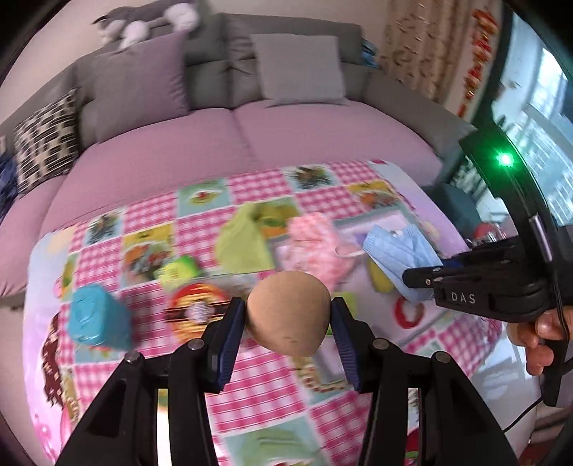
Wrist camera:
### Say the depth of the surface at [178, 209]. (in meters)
around 0.405 m

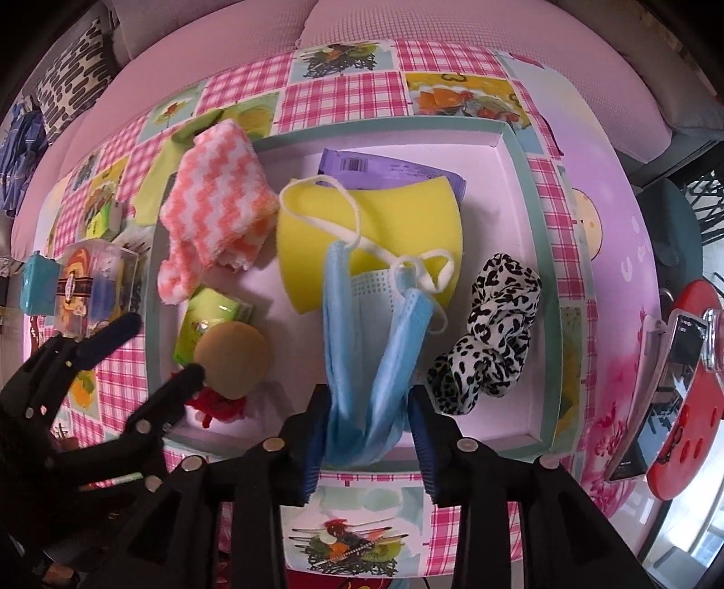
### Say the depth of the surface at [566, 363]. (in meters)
around 0.163 m

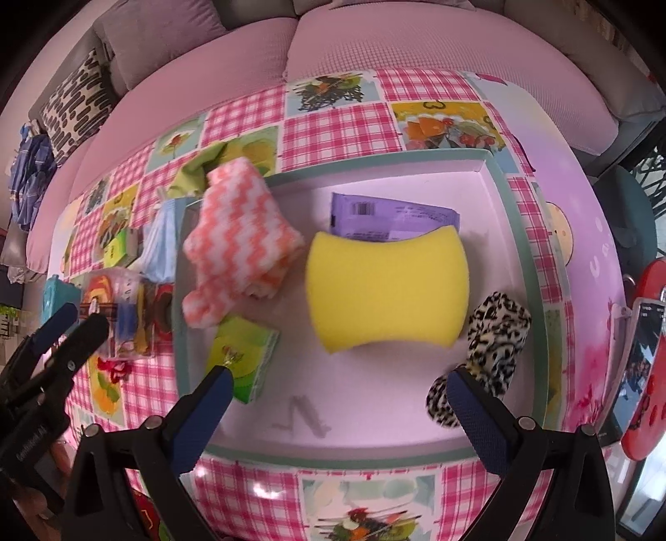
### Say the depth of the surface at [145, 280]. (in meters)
around 0.240 m

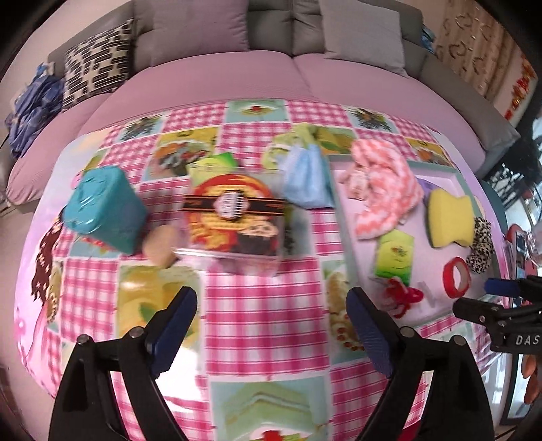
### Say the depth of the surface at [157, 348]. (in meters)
around 0.064 m

